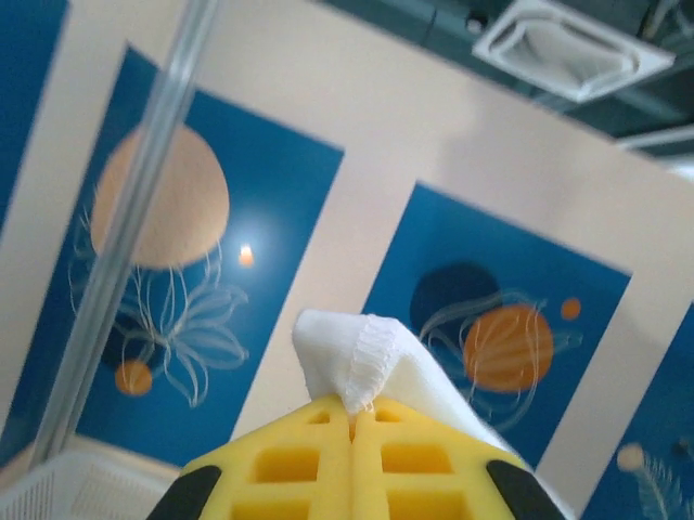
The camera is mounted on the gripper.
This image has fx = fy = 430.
Distance (the spot at pixel column 114, row 202, the spot at pixel column 621, row 125) (metres): 4.043
Distance (the spot at pixel column 50, row 355, the spot at pixel column 111, row 385) (metres): 0.123
Distance (the spot at pixel column 403, row 16, the spot at pixel column 154, row 66) (metres): 3.071
the spot at pixel column 50, row 355 depth estimate (metres): 0.612
